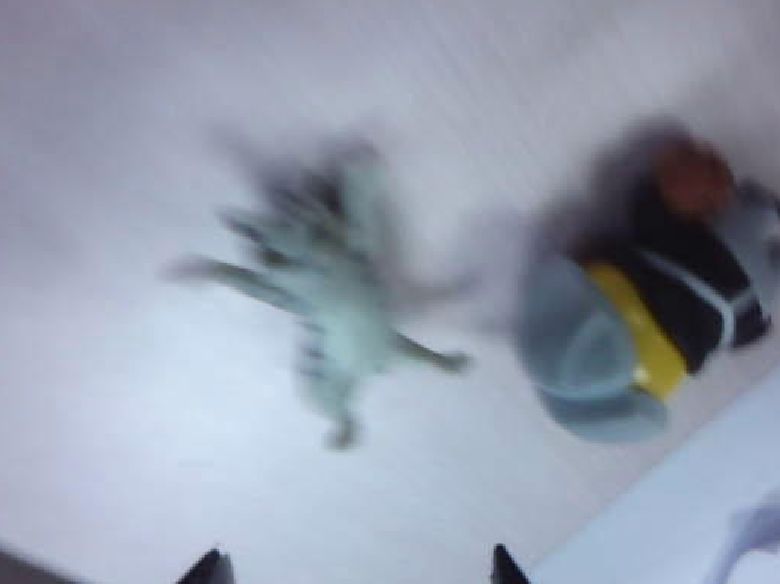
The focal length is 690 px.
- the blue doll located at (650, 311) from gripper fingertips: 7 cm.
- range to the tiger located at (323, 280): 13 cm.
- the tiger located at (323, 280) side relative to gripper (left/right): Left.
- Cam view up-or-down from the tool axis for the tiger located at (323, 280): Up.
